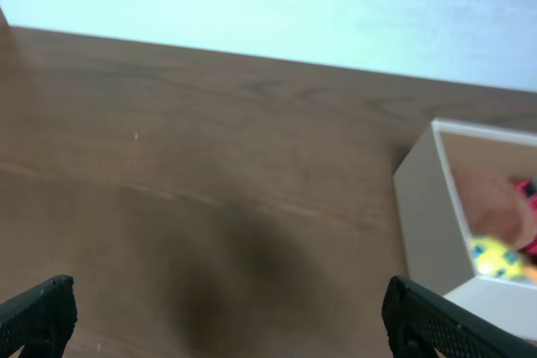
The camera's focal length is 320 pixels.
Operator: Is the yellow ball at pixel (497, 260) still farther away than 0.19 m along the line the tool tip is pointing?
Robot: no
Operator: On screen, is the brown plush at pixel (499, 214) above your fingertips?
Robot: Yes.
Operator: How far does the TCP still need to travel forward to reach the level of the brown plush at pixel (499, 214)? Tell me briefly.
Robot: Still 0.190 m.
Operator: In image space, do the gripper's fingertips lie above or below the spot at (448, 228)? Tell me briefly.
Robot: The gripper's fingertips appear below the spot at (448, 228) in the shot.
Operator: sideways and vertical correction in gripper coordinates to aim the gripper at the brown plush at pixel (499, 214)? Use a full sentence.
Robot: The gripper should go 0.263 m to the right and 0.092 m down.
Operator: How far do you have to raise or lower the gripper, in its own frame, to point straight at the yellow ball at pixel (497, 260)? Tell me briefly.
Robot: Shift 0.109 m down.
